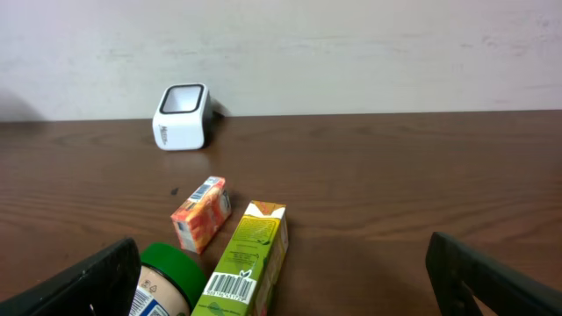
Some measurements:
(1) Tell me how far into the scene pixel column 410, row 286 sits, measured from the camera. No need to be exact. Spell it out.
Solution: two hundred fifty-eight millimetres
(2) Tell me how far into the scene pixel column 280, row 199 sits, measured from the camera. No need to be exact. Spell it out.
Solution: three hundred seventy-five millimetres
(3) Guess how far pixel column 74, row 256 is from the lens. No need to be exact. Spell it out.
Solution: three hundred twelve millimetres
